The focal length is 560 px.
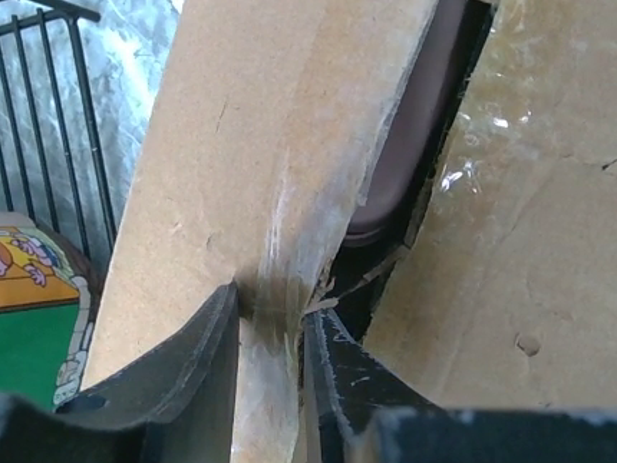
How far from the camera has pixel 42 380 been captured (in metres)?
0.243

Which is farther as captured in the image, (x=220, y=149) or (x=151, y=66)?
(x=151, y=66)

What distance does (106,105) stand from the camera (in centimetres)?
28.8

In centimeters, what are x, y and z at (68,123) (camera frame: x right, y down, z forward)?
(-12.6, -5.7, 29.2)

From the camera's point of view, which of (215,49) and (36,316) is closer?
(215,49)

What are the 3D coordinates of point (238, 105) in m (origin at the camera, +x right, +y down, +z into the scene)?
(-0.019, -0.033, 0.149)

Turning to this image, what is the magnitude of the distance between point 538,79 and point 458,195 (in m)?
0.035

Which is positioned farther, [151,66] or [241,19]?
[151,66]

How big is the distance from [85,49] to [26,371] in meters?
0.163

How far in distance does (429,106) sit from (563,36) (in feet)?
0.118

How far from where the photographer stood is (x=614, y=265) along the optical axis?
0.141 meters

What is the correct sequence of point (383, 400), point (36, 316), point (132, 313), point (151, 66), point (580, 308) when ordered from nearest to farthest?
point (383, 400), point (580, 308), point (132, 313), point (36, 316), point (151, 66)

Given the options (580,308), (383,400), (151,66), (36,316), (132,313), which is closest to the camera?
(383,400)

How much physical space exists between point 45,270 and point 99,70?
107 mm

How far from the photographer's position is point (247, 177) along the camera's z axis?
5.80 inches

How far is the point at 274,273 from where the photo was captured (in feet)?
0.482

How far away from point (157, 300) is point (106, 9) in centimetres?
18.5

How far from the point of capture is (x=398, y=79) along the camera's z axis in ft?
0.433

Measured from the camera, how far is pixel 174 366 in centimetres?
9.1

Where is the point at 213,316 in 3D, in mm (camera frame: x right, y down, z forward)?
(-20, 18, 120)

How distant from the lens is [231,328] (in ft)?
0.368

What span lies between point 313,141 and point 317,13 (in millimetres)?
33

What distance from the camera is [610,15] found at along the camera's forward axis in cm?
13.5
